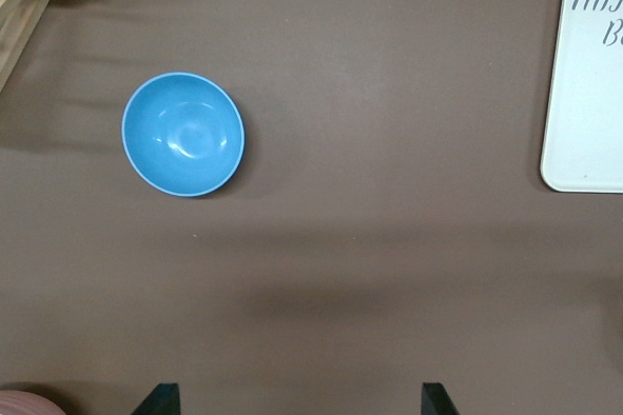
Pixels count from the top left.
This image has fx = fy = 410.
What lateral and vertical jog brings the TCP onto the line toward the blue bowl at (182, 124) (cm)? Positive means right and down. (-16.4, -16.8)
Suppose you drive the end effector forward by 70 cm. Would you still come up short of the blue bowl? No.
